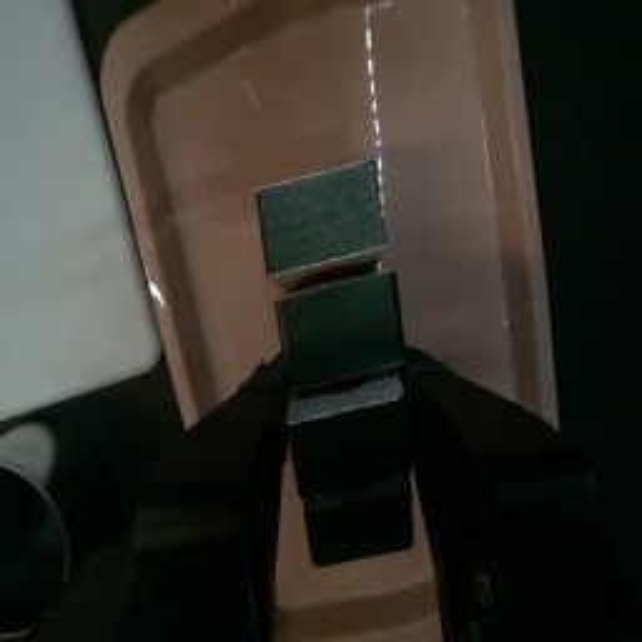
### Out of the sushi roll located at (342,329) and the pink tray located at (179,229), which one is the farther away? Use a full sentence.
Measured from the camera, the farther of the sushi roll located at (342,329) and the pink tray located at (179,229) is the pink tray.

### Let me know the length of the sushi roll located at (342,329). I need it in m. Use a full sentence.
The length of the sushi roll located at (342,329) is about 0.032 m.

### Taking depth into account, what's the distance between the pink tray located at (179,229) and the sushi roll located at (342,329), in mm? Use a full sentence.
A string stretched from the pink tray located at (179,229) to the sushi roll located at (342,329) would measure 91 mm.

